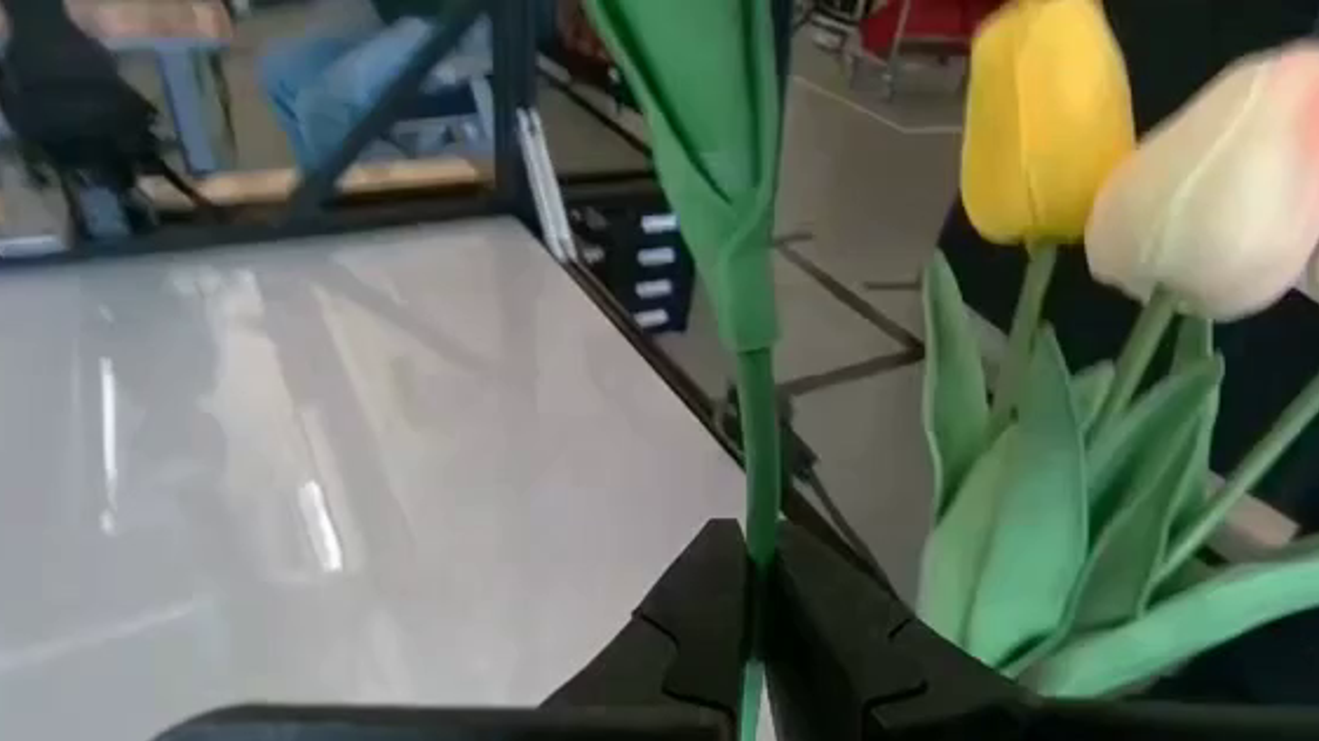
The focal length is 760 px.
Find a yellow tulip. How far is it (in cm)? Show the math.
Position in the image: (1047, 137)
Edge pixels: (965, 121), (1132, 121)
Apparent size = 1132 - 965 = 167 px
Real size ≈ 3.1 cm
Depth = focal length × real size / apparent size = 760 × 3.1 / 167 = 14.1 cm
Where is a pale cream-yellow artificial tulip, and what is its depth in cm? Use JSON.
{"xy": [1214, 202], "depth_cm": 11.8}
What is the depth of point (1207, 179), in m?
0.118
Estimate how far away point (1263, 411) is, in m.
1.826
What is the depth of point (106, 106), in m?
0.583
